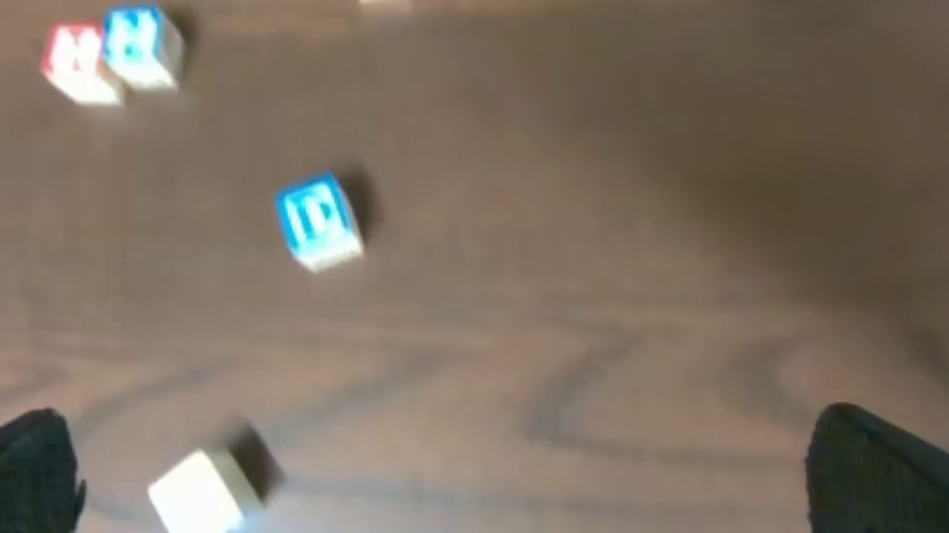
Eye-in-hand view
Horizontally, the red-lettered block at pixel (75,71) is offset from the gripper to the left.
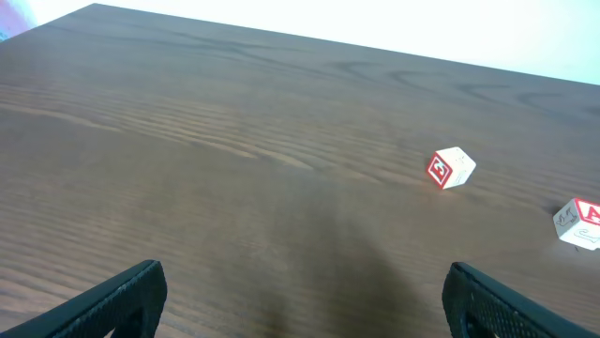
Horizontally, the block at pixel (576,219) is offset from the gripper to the right.
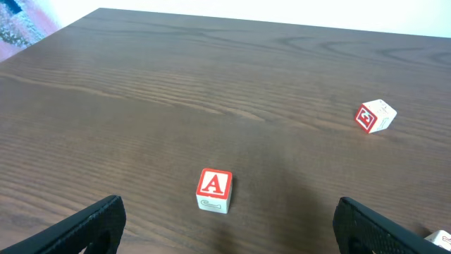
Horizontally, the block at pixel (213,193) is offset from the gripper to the left.
